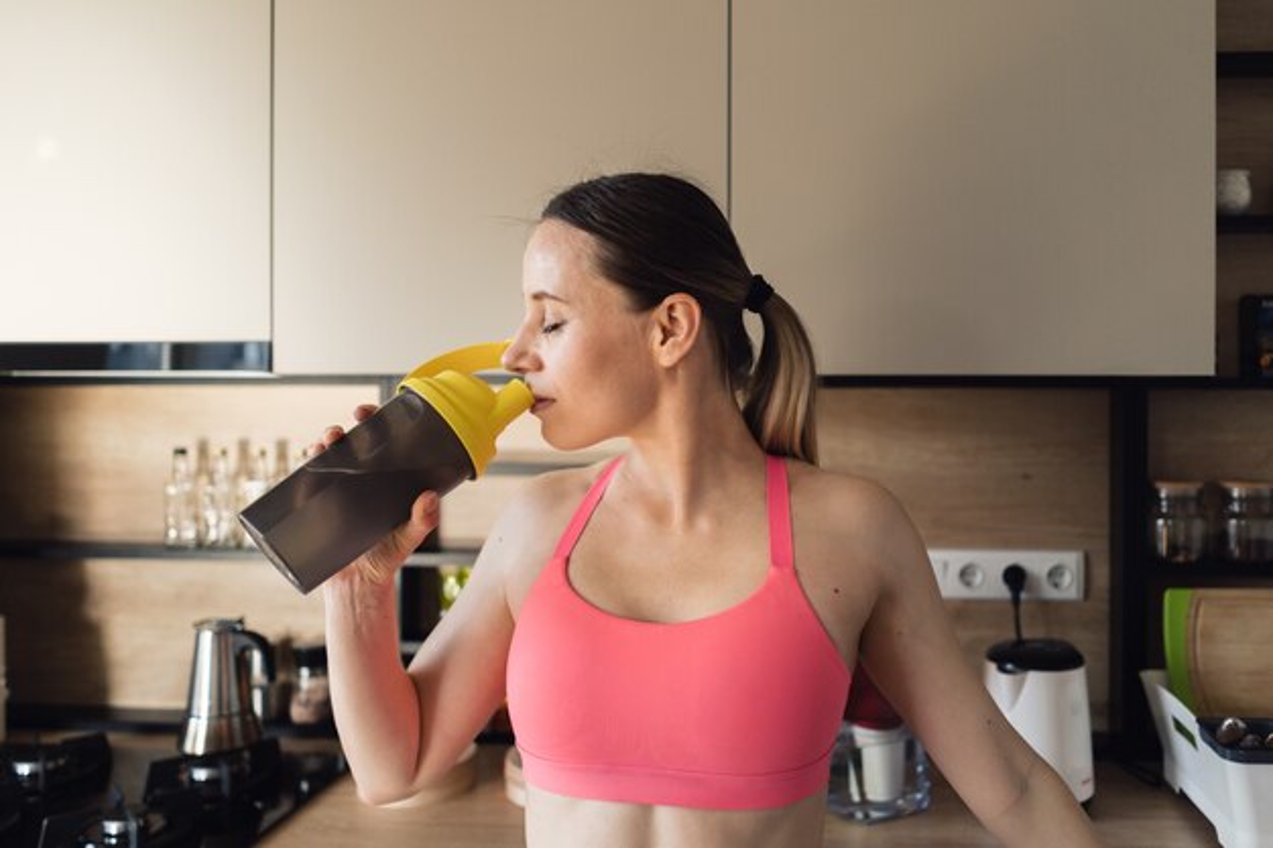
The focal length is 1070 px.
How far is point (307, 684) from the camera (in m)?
1.901
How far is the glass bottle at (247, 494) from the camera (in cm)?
196.7
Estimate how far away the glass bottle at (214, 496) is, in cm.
196.5
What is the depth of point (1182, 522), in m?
1.780
